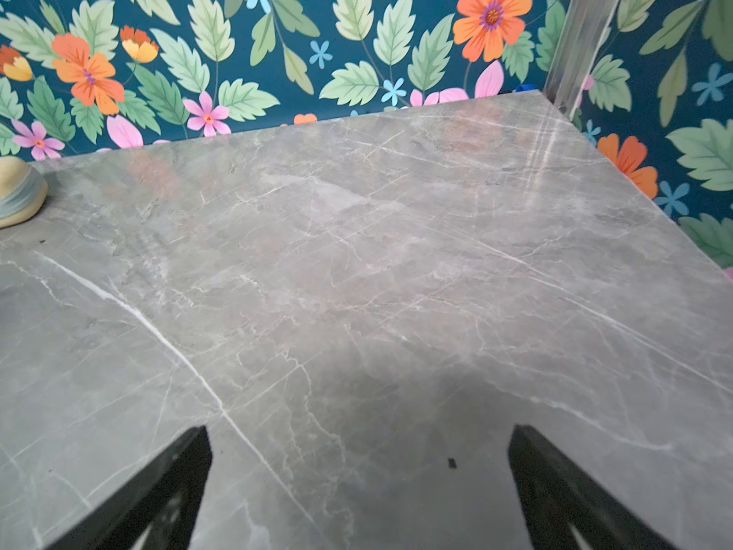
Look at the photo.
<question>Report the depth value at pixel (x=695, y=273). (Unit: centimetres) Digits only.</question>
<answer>20.7</answer>
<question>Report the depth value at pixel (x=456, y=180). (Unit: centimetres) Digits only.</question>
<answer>28.6</answer>
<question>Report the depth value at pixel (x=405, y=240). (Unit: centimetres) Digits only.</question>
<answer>24.6</answer>
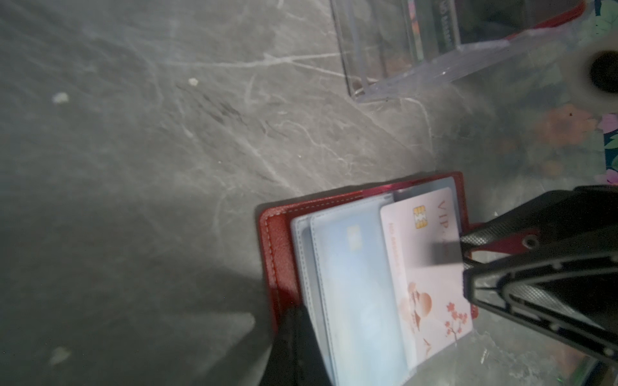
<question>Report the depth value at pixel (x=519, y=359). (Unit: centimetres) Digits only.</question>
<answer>20.7</answer>
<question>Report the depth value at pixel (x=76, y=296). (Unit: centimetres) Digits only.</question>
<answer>6.7</answer>
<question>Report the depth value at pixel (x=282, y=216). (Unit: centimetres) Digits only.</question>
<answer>9.8</answer>
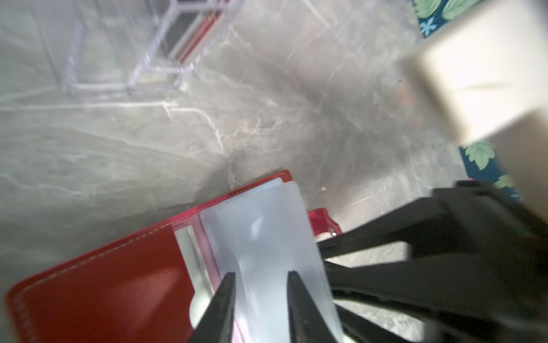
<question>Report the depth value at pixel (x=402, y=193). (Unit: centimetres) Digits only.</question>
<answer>27.5</answer>
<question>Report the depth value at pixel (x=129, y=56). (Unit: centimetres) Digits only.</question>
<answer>12.7</answer>
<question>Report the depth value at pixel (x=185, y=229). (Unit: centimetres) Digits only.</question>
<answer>12.5</answer>
